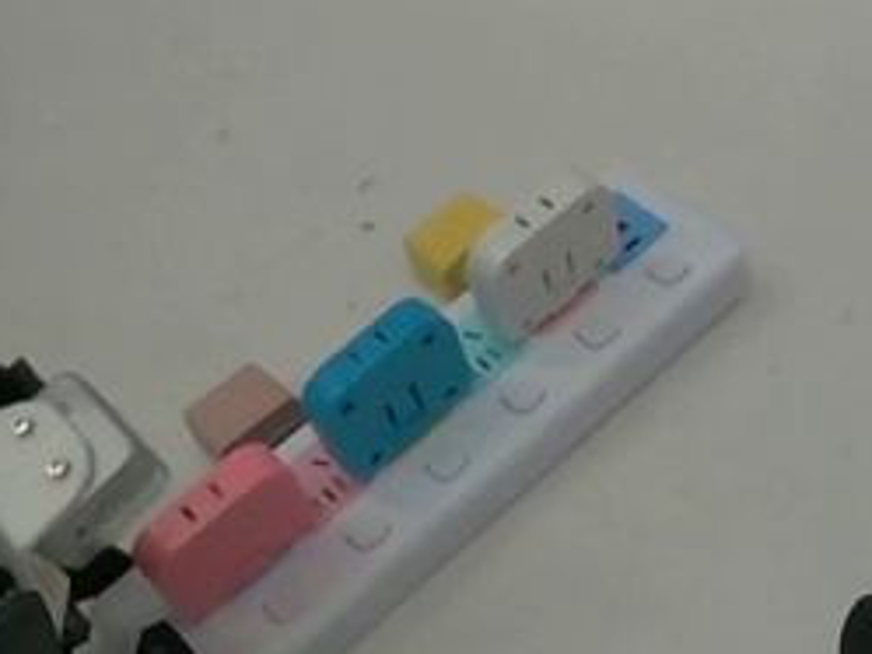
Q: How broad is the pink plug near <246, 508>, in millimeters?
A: Looks like 64 mm.
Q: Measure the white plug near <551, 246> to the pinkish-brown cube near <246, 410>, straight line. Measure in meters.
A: The distance is about 0.146 m.
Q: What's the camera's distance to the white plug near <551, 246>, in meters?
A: That's 0.544 m.
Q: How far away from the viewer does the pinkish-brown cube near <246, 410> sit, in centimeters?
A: Estimated at 58.1 cm.
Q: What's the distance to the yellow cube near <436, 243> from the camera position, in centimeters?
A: I'd say 60.7 cm.
